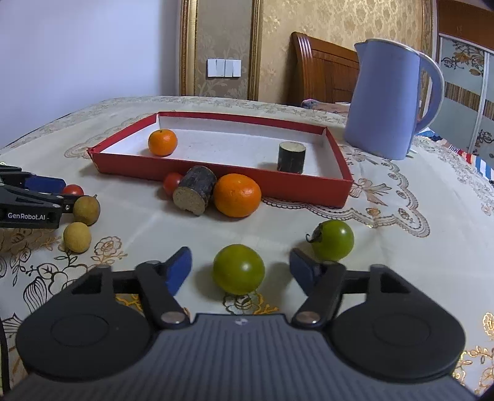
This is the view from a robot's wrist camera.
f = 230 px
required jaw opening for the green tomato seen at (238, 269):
3.1 centimeters
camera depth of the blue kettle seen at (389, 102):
33.5 centimeters
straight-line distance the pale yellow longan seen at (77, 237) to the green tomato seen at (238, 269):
13.4 centimeters
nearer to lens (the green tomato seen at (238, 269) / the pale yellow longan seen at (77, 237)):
the green tomato
